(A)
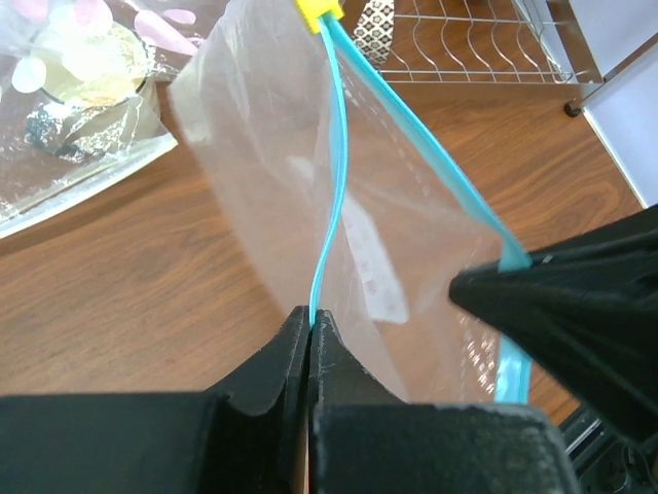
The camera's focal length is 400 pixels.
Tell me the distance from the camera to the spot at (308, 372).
0.090 meters.

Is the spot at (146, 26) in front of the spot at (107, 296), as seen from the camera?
Yes.

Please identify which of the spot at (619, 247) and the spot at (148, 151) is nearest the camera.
The spot at (619, 247).

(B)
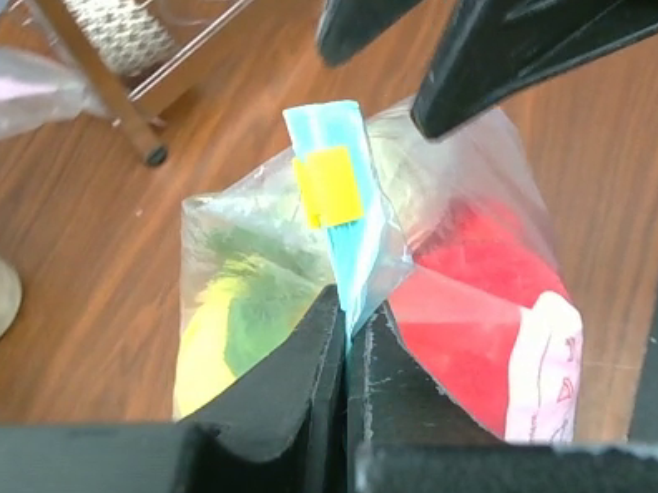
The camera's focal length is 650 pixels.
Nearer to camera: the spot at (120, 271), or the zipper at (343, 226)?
The zipper at (343, 226).

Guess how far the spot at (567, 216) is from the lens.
0.521 meters.

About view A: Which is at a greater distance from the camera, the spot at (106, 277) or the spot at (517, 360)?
The spot at (106, 277).

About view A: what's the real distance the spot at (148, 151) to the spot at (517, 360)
0.322 meters.

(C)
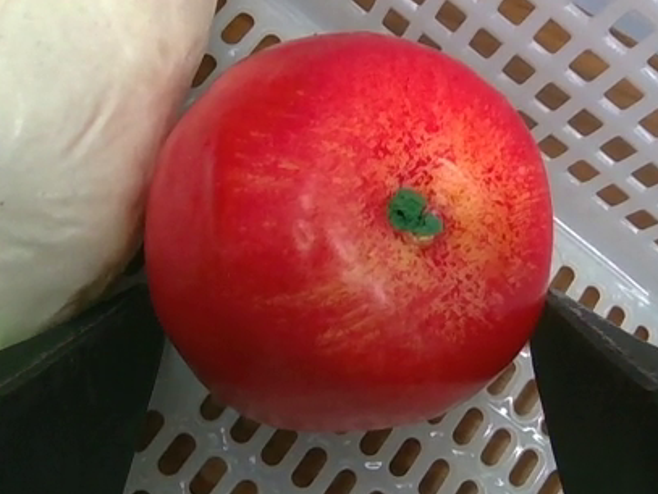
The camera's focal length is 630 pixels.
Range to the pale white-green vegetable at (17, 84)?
0.108 meters.

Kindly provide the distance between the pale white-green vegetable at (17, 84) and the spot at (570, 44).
0.110 meters.

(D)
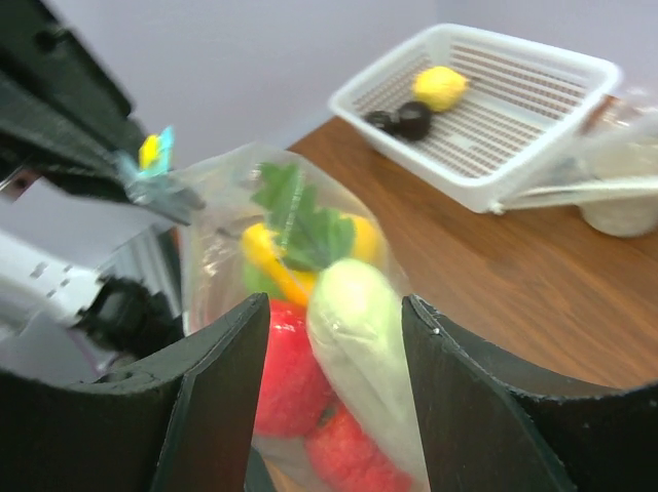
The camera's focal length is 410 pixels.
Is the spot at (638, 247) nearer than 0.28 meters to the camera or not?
No.

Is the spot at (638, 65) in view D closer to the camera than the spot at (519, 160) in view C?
No.

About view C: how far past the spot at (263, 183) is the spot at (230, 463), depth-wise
0.067 meters.

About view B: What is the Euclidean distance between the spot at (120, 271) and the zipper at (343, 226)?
0.477 meters.

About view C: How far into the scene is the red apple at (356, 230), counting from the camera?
0.092 meters.

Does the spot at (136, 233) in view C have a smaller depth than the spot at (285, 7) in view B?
Yes.

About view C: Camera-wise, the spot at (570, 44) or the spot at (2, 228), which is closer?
The spot at (2, 228).

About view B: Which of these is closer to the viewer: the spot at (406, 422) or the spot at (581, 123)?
The spot at (406, 422).

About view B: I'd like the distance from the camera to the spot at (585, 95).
0.559 meters.

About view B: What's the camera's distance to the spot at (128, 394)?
0.525 meters.

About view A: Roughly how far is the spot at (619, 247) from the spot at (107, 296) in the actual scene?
0.383 meters.

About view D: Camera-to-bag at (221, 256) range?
0.185 meters.

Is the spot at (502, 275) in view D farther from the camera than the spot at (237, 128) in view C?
Yes.

